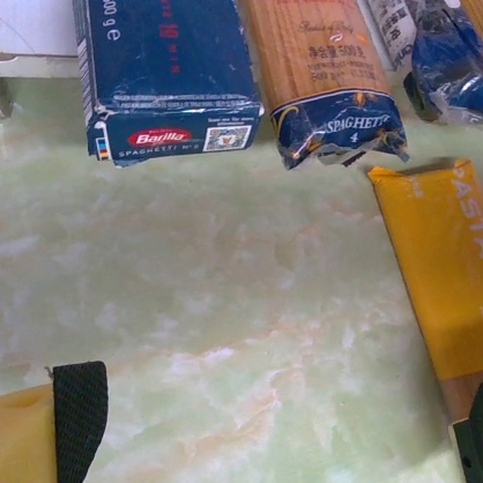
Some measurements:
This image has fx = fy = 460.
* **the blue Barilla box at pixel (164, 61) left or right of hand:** Left.
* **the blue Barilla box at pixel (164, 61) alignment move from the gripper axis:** 5.2 cm to the left; 4.3 cm up.
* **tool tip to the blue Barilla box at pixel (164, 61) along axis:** 12.9 cm.
